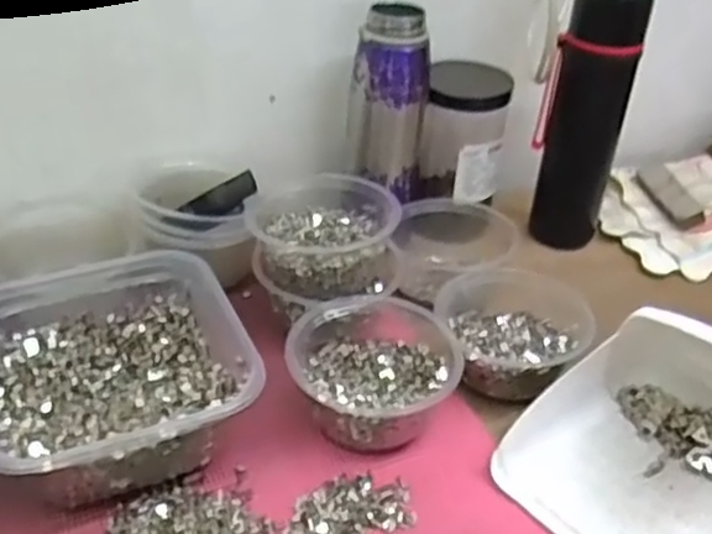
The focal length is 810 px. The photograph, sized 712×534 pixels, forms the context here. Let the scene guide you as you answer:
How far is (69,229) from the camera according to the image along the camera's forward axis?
0.68 m

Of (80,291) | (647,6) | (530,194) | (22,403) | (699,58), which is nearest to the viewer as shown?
(22,403)

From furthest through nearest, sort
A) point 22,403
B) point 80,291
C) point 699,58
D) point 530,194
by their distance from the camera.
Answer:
point 699,58, point 530,194, point 80,291, point 22,403

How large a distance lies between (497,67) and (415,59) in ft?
0.39

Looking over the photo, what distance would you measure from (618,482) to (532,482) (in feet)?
0.22

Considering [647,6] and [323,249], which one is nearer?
[323,249]

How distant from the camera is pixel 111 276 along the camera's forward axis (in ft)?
1.94

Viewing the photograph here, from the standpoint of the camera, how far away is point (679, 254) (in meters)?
0.77

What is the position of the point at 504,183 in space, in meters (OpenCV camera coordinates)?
(0.147, -0.082, 0.805)

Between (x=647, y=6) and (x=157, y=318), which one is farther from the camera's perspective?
(x=647, y=6)

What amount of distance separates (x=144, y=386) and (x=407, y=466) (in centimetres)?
18.8

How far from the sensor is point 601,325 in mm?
710

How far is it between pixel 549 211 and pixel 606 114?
11.3 cm

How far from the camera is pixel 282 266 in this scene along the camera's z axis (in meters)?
0.59

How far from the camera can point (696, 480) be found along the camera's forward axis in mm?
550

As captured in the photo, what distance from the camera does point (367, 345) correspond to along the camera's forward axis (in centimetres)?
60.0

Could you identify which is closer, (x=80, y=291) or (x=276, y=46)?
(x=80, y=291)

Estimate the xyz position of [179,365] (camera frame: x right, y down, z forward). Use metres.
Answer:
(-0.123, 0.069, 0.567)

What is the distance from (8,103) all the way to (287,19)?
23.9 cm

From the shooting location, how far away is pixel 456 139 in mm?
757

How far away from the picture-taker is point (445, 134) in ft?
2.49

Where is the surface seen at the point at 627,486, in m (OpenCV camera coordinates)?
(0.183, 0.148, 0.551)

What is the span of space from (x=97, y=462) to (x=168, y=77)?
13.54 inches
